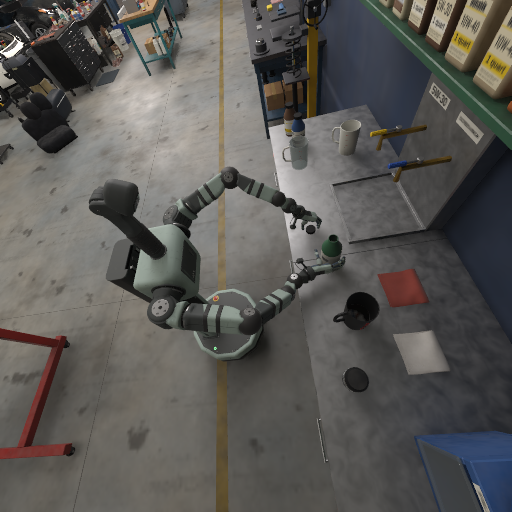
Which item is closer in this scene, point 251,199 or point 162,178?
point 251,199

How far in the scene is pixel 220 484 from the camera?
1473 millimetres

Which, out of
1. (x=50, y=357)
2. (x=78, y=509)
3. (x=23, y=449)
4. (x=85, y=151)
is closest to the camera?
(x=78, y=509)

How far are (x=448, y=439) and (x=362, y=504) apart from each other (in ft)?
1.053

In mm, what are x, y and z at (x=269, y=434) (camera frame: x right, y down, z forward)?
(90, 1191, 1550)

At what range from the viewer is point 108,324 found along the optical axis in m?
2.198

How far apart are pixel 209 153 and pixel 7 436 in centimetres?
345.0

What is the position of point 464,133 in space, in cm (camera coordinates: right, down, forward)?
(69.3, -40.7, 77.1)

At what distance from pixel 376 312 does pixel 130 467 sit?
197.5 cm

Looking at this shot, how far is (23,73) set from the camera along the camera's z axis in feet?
14.773

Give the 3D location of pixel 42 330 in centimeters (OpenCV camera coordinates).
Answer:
(-212.3, 74.1, 230.9)

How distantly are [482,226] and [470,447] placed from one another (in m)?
0.715

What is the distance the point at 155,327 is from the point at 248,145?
2506mm

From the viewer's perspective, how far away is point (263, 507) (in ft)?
4.540

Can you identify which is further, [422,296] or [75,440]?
[75,440]

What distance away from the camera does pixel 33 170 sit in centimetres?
394.0

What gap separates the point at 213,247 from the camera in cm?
240.4

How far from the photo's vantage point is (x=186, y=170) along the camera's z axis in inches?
123.04

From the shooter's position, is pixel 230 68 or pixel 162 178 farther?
pixel 230 68

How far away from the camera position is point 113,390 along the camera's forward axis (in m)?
1.888

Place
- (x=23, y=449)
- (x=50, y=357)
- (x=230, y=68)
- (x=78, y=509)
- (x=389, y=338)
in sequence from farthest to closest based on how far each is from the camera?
(x=230, y=68) → (x=50, y=357) → (x=23, y=449) → (x=78, y=509) → (x=389, y=338)

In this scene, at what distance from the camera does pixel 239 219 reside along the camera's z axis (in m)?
2.521

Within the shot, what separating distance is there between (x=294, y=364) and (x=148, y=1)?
6.781 meters
